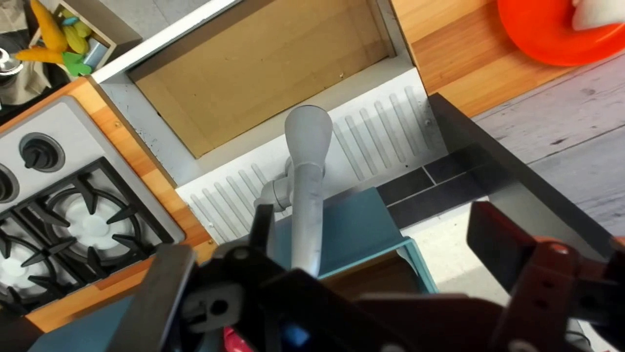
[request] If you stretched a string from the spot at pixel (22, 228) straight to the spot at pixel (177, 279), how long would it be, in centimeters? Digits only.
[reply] 47.1
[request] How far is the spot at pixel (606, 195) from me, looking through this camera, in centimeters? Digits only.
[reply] 24.4
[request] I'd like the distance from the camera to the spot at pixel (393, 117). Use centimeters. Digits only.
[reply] 40.2
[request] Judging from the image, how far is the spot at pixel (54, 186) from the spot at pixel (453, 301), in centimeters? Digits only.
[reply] 46.2
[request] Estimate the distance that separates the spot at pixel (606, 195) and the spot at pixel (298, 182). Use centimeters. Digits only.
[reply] 21.0
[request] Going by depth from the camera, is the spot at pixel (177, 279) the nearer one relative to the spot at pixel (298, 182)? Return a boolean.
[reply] true
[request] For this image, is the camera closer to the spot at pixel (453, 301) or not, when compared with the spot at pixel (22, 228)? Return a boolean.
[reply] true
